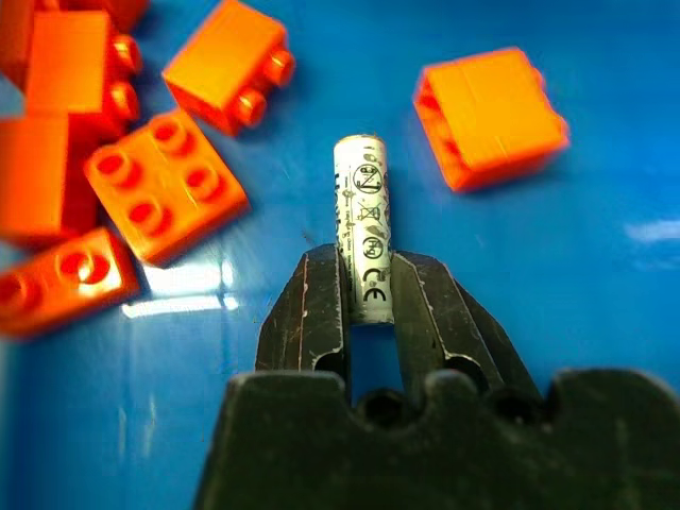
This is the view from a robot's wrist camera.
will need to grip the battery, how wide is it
1.5 centimeters
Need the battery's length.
5.4 centimeters
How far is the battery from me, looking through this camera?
12.0 centimeters
